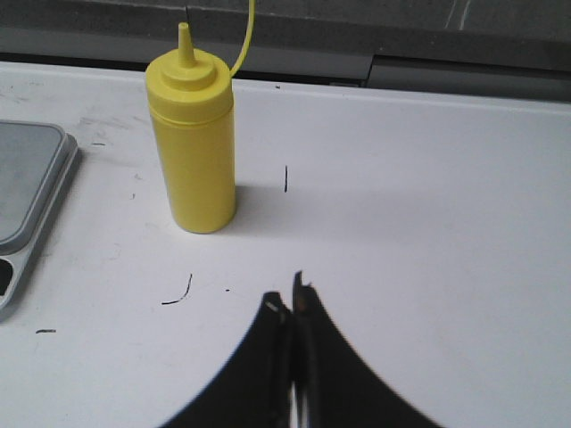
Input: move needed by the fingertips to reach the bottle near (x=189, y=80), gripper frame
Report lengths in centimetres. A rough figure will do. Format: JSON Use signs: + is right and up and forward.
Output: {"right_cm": -7, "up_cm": 4, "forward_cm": 21}
